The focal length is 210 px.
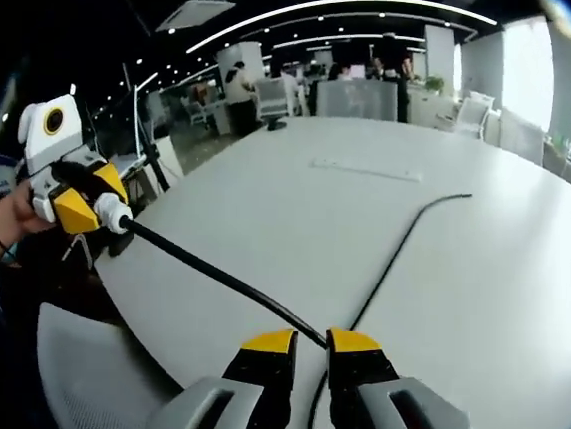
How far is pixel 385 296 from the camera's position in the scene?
24.5cm

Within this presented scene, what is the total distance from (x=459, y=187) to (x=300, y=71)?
3.557 m

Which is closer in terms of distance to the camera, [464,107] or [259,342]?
[259,342]

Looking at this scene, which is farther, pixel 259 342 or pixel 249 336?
pixel 249 336

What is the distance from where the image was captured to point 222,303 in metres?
0.283

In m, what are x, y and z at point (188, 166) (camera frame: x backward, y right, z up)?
(-2.999, -1.516, 0.757)

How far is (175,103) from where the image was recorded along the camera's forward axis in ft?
13.605

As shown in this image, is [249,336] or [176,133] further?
[176,133]

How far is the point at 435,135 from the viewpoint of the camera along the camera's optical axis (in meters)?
0.723

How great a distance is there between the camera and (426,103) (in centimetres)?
216.6

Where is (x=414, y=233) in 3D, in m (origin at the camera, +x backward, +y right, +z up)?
(-0.321, 0.226, -0.031)

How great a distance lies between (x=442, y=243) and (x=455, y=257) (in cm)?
3.7

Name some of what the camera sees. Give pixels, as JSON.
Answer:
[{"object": "gland", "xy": [110, 213]}, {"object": "cable", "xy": [224, 276]}]

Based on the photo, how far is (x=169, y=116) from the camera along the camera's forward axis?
4.193 meters

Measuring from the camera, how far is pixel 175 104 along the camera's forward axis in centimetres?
415.9

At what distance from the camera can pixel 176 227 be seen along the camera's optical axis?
46.3 cm

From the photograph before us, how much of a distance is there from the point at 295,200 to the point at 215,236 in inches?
7.33

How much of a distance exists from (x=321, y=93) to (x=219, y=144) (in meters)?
2.944
